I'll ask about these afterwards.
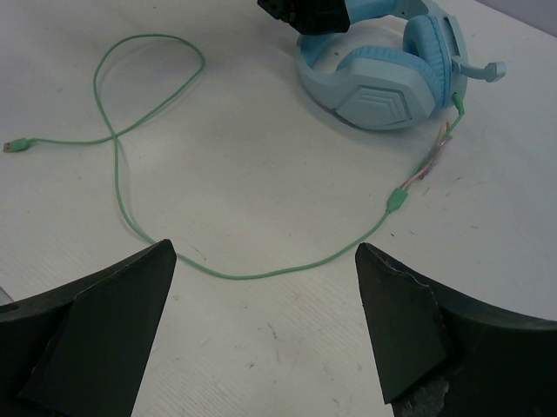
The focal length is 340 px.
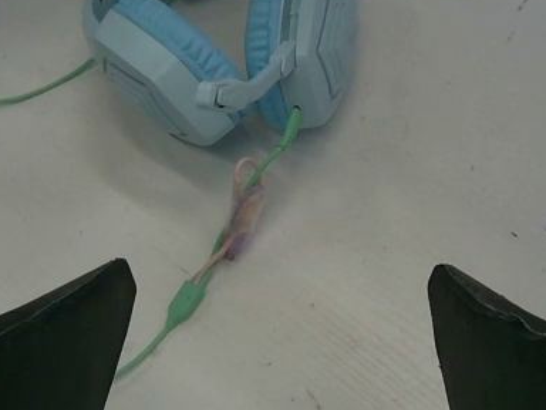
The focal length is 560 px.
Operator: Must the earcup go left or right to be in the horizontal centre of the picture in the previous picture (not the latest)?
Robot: Left
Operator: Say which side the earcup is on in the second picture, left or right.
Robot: Left
